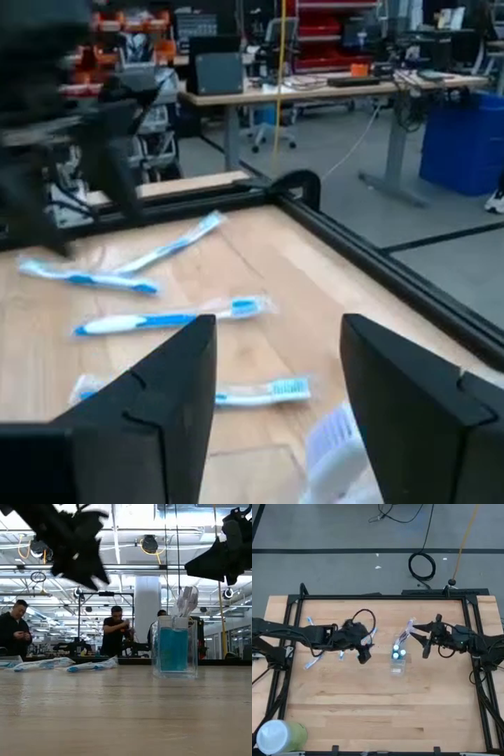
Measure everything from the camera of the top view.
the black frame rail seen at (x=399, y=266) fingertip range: 43.7 cm
